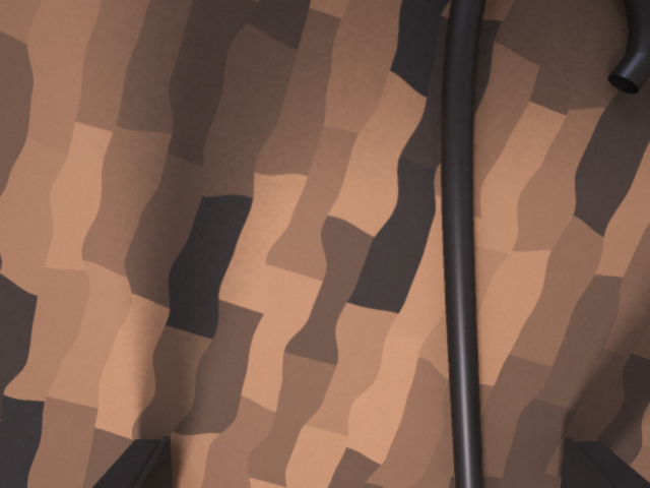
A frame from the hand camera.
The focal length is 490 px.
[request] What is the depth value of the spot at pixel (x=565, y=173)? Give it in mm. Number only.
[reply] 110
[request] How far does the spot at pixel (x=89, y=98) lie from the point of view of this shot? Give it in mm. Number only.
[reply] 104
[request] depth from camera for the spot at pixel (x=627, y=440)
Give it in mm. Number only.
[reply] 123
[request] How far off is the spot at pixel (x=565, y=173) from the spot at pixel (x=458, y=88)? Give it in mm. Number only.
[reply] 33
